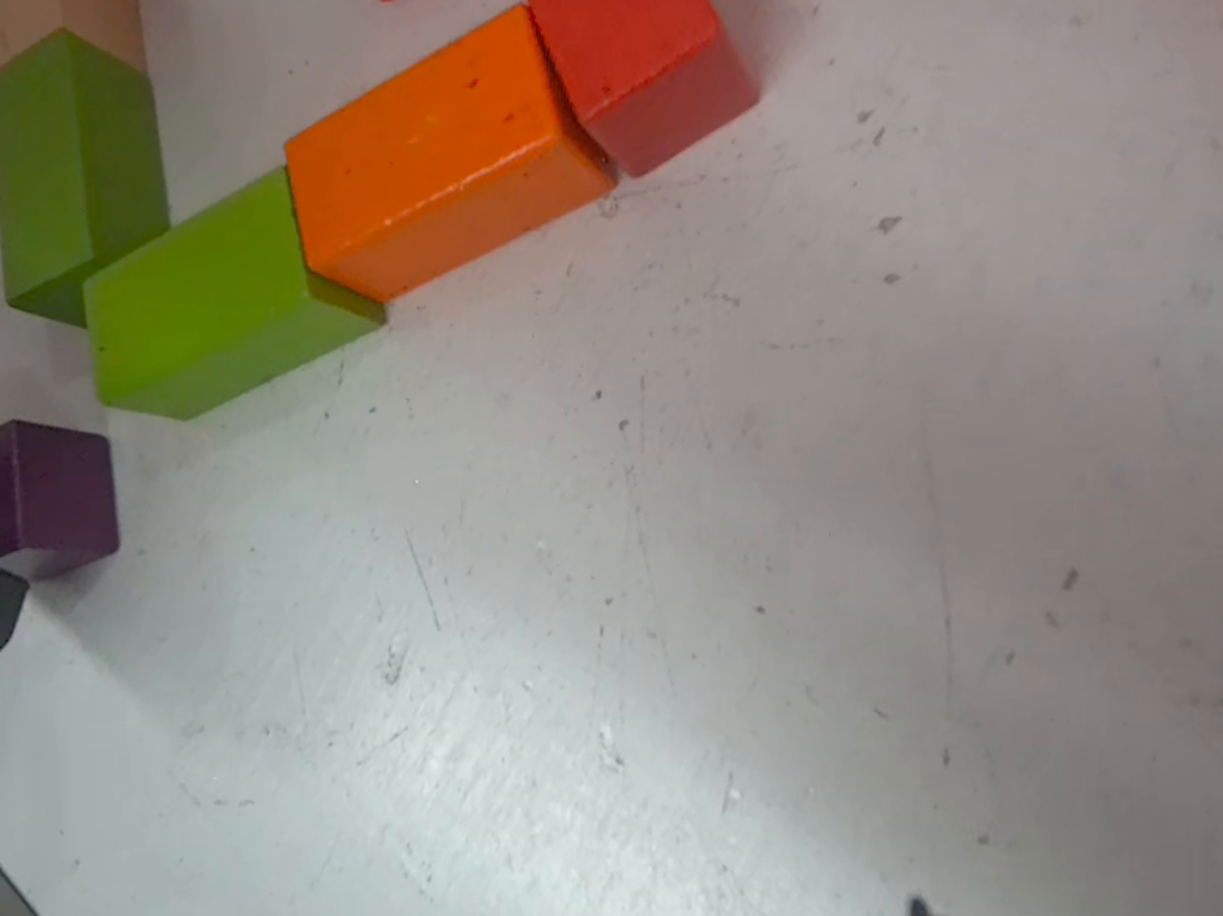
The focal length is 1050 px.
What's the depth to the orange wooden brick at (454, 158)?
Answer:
Approx. 20.7 centimeters.
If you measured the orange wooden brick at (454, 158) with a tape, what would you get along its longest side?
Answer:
Approx. 6.1 centimeters.
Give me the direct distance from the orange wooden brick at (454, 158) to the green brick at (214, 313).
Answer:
Approx. 6.5 centimeters.
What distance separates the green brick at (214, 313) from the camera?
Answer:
Approx. 23.0 centimeters.
